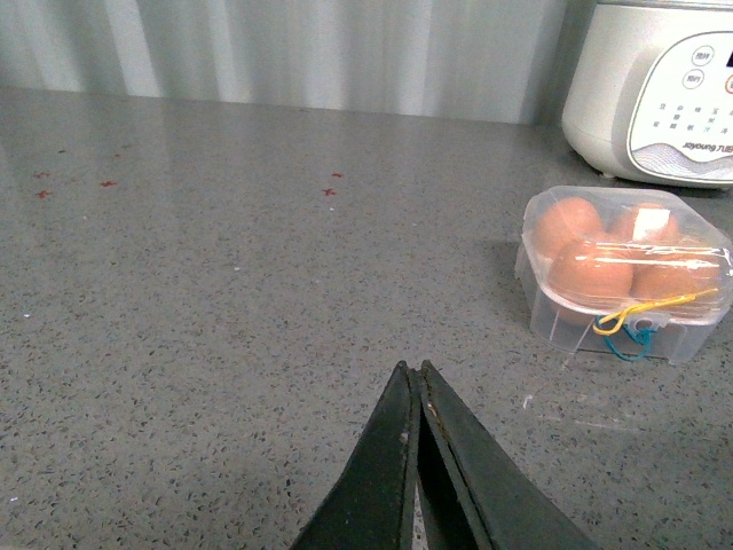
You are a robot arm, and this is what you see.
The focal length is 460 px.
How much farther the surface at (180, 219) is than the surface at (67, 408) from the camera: 16.6 cm.
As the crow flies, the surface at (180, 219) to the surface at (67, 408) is 19.9 cm.
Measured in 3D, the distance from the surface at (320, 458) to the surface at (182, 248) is 20.8 cm.
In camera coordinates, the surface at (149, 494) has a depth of 17.7 cm.
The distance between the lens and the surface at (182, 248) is 33.5 cm.
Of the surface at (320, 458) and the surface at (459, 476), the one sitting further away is the surface at (320, 458).
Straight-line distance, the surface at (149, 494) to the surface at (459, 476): 15.8 cm.
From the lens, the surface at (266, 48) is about 69.5 cm away.
